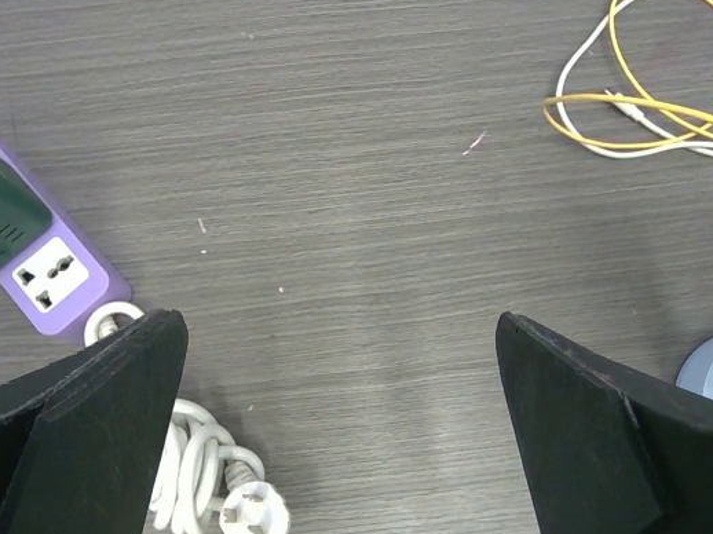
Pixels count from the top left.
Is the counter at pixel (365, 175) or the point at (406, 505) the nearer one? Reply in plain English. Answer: The point at (406, 505) is closer to the camera.
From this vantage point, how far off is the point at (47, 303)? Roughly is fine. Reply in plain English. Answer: It's roughly 301 mm from the lens.
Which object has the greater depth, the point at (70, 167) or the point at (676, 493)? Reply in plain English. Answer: The point at (70, 167) lies farther out.
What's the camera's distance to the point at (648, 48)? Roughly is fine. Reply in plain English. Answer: About 378 mm from the camera.
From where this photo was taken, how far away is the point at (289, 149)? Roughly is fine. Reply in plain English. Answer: I'd say 359 mm.
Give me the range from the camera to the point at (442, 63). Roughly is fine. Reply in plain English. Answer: That's 376 mm.
